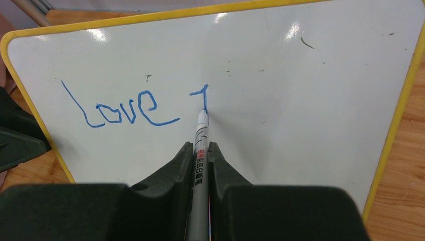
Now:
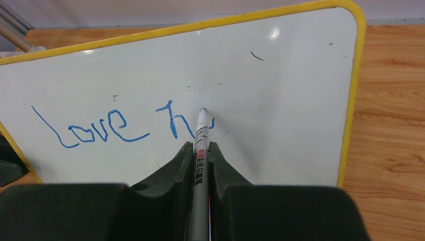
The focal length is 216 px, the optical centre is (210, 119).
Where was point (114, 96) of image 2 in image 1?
[148, 76]
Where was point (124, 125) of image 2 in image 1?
[154, 107]
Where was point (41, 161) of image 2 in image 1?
[65, 139]
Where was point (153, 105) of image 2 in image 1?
[188, 88]
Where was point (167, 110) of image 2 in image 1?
[201, 94]
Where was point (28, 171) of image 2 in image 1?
[51, 148]
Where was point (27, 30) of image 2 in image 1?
[47, 10]
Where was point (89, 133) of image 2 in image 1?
[117, 113]
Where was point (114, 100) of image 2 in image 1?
[146, 80]
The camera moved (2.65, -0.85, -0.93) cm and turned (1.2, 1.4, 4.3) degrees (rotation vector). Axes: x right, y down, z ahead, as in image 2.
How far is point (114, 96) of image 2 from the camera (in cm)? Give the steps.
Match in image 1: (148, 76)
Lens distortion: small
Corrected for the turn = (148, 76) rotated by (-1.2, -1.4, -4.3) degrees = (140, 85)
Parallax in x = 140 − 114 = 26 px
Pixels from centre = 140 − 210 = -70 px
Depth = (focal length × move right − pixels from centre × move ahead) ÷ parallax = (216 × 2.65 − (-70) × (-0.93)) ÷ 26 = (572.4 − 65.1) ÷ 26 = 507.3 ÷ 26 = 19.5 cm
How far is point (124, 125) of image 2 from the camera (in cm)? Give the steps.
Match in image 1: (154, 107)
Lens distortion: small
Corrected for the turn = (154, 107) rotated by (-1.2, -1.4, -4.3) degrees = (148, 116)
Parallax in x = 148 − 124 = 24 px
Pixels from centre = 148 − 210 = -62 px
Depth = (focal length × move right − pixels from centre × move ahead) ÷ parallax = (216 × 2.65 − (-62) × (-0.93)) ÷ 24 = (572.4 − 57.66) ÷ 24 = 514.74 ÷ 24 = 21.4 cm
